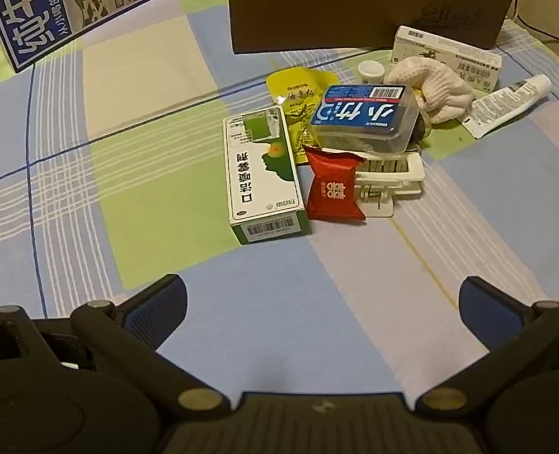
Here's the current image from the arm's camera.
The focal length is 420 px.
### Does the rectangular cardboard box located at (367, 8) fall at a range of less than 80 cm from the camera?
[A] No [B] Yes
[B] Yes

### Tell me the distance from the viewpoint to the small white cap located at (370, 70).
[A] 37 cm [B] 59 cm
[A] 37 cm

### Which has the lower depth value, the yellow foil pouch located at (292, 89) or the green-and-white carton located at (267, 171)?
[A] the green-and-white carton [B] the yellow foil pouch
[A] the green-and-white carton

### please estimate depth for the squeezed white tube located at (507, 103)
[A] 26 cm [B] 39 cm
[B] 39 cm

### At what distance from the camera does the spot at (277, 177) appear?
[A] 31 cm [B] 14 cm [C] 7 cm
[A] 31 cm

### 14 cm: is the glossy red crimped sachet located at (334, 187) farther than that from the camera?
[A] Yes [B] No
[A] Yes

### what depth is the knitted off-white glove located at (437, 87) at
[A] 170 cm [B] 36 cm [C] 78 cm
[B] 36 cm

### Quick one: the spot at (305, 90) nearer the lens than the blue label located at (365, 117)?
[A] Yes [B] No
[B] No

